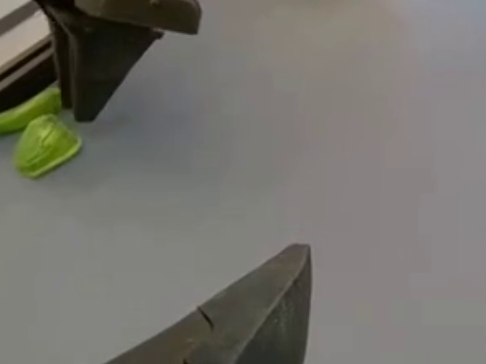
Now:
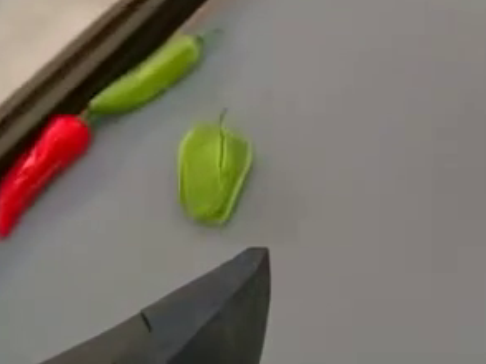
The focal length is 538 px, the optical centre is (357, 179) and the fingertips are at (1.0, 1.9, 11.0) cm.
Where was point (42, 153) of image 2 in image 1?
out of view
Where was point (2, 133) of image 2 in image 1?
out of view
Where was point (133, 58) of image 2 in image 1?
[13, 102]
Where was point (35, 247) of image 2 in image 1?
out of view
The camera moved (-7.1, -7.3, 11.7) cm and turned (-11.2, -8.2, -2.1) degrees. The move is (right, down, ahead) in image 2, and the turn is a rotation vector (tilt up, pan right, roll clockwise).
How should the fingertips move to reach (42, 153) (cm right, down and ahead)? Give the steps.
Same point in image 1: out of view, so can't triangulate
Estimated depth ≈ 21.2 cm
Right of the camera ≈ -12.6 cm
Down from the camera ≈ -1.0 cm
From the fingertips = (right, down, depth) − fingertips = (-12.6, -1.0, 21.2) − (1.0, 1.9, 11.0) = (-13.6, -2.9, 10.2) cm
Is that point where the fingertips would close? no
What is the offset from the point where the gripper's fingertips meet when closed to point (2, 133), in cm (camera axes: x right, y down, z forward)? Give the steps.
Same point in image 1: out of view, so can't triangulate
Estimated depth ≈ 21.3 cm
Right of the camera = (x − centre x) × depth ÷ focal length = (2 − 357) × 21.3 ÷ 538 = -14.1 cm
Down from the camera = (y − centre y) × depth ÷ focal length = (133 − 179) × 21.3 ÷ 538 = -1.8 cm
From the fingertips = (right, down, depth) − fingertips = (-14.1, -1.8, 21.3) − (1.0, 1.9, 11.0) = (-15.1, -3.7, 10.3) cm
Is that point where the fingertips would close? no
